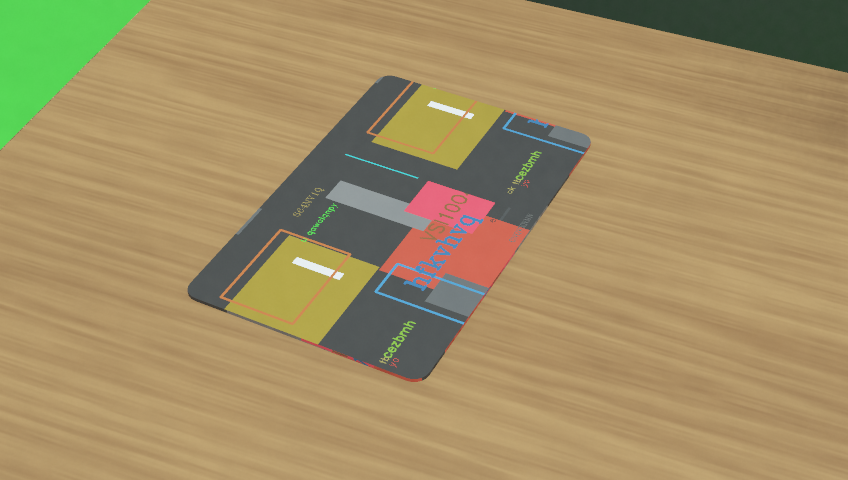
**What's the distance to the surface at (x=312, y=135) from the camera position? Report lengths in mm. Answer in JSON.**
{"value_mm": 353}

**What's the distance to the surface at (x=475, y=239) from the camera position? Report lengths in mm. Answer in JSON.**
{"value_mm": 326}

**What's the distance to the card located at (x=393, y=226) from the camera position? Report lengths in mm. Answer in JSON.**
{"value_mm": 329}

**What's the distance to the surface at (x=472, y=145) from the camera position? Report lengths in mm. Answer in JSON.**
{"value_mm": 350}

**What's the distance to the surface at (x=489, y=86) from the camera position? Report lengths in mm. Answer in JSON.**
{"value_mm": 368}

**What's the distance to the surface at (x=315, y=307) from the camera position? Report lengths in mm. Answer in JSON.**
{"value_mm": 310}

